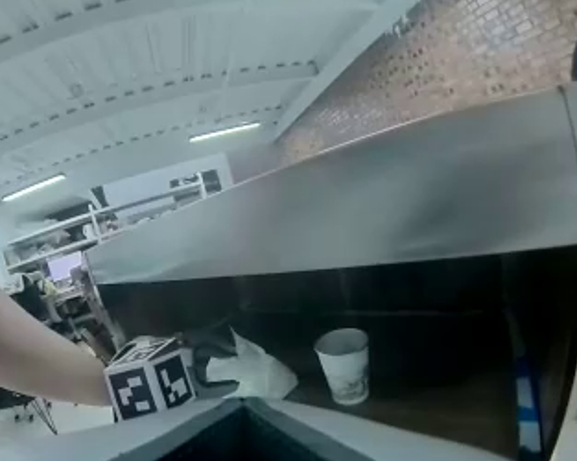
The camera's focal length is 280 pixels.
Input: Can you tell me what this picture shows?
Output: A tilted wrist-camera view shows a paper cup, a crumpled pale item and a cube with black-and-white markers near a bare arm, with a long grey panel and a bright workspace behind them.
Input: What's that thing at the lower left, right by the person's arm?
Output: It's a cube covered in black-and-white square marker patterns.
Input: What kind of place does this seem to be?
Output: It looks like a large indoor workspace with a white ceiling, strip lights and a brick wall.
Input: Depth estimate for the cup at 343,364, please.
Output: 0.32 m
